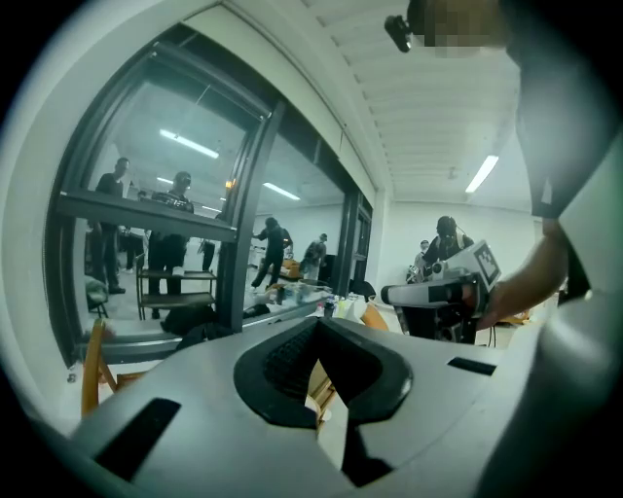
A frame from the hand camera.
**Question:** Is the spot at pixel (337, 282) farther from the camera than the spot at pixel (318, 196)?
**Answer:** Yes.

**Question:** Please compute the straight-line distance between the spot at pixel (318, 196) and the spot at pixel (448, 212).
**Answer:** 3.43 meters.

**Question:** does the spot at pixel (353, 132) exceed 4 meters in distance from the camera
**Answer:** No.

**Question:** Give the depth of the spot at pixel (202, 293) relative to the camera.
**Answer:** 0.95 meters.

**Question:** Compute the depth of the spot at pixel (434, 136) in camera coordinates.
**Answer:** 1.49 meters.

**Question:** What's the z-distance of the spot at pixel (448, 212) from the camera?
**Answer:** 2.87 meters.

